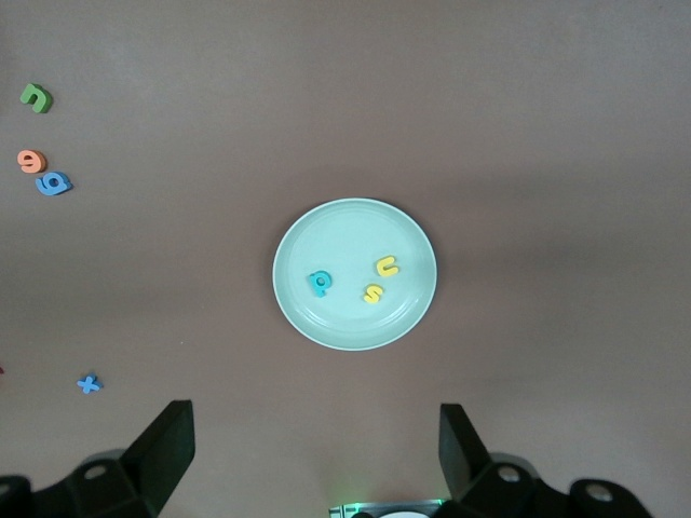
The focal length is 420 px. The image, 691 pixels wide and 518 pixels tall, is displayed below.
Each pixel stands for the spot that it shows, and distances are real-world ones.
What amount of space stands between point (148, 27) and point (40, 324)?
1.322 ft

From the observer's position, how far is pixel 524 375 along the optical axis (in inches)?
22.83

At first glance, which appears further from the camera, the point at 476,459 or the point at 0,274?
the point at 0,274

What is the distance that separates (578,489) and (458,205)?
0.42 meters

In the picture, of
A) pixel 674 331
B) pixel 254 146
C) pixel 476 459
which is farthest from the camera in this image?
pixel 674 331

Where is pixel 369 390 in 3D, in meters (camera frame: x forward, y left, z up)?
(0.589, -0.031, -0.183)

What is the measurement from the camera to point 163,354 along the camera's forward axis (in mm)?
569

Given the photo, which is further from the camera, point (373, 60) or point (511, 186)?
point (511, 186)

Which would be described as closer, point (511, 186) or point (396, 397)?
point (511, 186)

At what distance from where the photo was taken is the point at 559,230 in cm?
50.8

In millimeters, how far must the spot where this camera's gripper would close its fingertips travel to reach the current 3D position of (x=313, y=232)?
353

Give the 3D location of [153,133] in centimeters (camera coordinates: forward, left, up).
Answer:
(46.8, 21.9, 14.4)

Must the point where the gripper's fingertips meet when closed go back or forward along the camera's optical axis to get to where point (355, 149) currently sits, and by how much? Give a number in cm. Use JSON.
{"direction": "forward", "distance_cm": 31.2}

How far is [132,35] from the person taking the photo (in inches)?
17.10

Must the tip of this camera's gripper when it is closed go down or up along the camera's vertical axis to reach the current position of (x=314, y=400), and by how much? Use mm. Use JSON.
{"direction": "down", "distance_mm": 141}

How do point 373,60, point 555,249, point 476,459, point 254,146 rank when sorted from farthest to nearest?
1. point 555,249
2. point 254,146
3. point 373,60
4. point 476,459

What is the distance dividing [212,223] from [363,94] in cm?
23.3

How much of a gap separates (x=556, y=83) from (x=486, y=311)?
0.28 metres

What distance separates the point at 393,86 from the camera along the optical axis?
1.485 feet

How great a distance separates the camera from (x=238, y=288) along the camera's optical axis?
1.758 ft

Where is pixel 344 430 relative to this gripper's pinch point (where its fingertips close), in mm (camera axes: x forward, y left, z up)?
(450, -6, -190)

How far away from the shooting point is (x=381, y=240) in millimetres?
508

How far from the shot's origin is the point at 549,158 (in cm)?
47.9

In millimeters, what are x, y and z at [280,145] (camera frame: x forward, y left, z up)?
(473, 77, 131)

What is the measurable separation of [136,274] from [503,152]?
0.47 m

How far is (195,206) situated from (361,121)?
0.717 ft

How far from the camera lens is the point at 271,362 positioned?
0.57 meters
